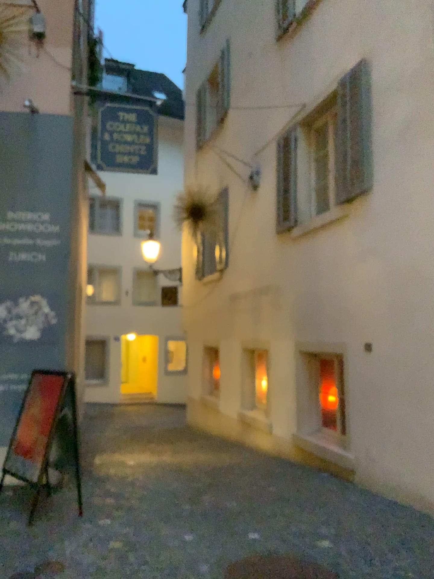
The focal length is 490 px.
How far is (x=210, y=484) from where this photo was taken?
4875 millimetres

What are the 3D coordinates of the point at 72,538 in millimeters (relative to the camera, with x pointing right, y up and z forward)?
(-997, -1767, 3383)

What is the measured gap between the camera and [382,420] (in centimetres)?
455

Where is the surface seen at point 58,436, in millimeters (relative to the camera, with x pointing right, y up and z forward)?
(-1312, -1278, 4070)

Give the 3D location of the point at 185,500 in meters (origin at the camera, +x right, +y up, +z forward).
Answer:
(-0.27, -1.93, 4.36)

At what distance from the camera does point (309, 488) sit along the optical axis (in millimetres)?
4785

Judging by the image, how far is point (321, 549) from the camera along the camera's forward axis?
335 cm

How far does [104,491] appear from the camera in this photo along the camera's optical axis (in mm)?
4473

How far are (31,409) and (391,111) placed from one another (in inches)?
164

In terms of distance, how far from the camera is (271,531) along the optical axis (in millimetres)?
3686

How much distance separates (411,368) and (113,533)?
8.98ft

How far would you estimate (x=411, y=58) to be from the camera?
4277mm

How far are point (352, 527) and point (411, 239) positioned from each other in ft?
7.79

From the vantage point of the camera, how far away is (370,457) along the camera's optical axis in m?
4.70

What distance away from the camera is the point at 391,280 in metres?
4.48
